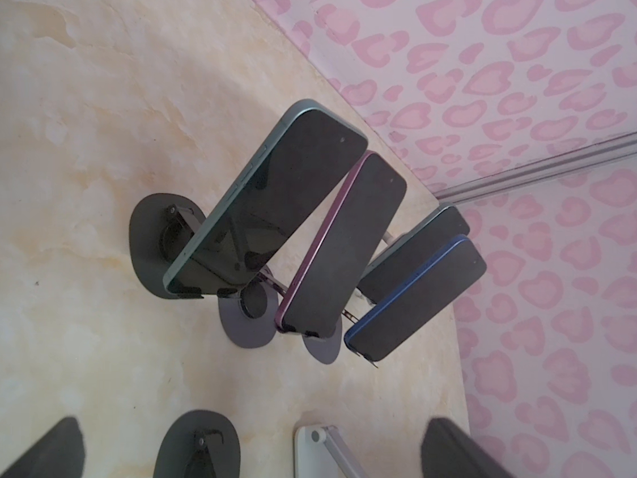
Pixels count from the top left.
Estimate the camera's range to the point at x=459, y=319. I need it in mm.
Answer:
923 mm
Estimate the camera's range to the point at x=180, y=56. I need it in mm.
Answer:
347 mm
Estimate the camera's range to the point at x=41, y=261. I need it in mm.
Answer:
212 mm
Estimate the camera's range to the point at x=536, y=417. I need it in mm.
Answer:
803 mm
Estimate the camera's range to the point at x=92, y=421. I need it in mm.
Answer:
222 mm
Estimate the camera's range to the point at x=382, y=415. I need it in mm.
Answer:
529 mm
